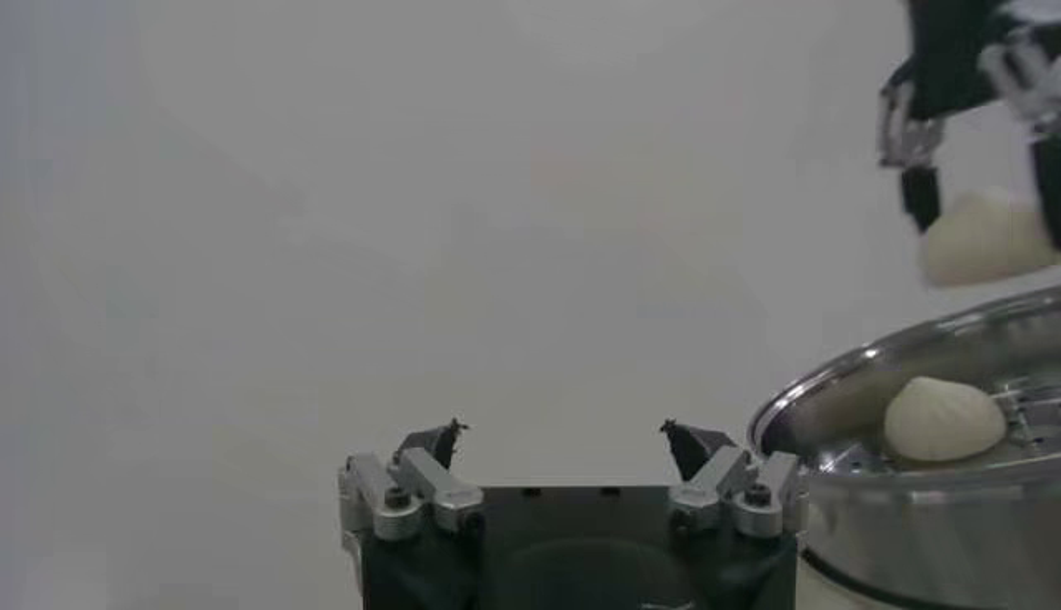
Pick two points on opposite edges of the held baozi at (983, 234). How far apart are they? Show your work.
Physical size ≈ 5.4 cm
Edge pixels: (974, 192), (994, 281)
Size in the image = sqrt((994 - 974)^2 + (281 - 192)^2) = 91 px
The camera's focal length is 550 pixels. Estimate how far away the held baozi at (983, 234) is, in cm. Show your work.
Depth = focal length * physical size / size in the image = 550 * 5.4 / 91 = 32.6 cm
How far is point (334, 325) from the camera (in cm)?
60.5
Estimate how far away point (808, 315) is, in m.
0.64
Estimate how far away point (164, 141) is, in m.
0.59
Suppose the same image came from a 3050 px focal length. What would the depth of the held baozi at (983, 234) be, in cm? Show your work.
Depth = focal length * physical size / size in the image = 3050 * 5.4 / 91 = 181.0 cm
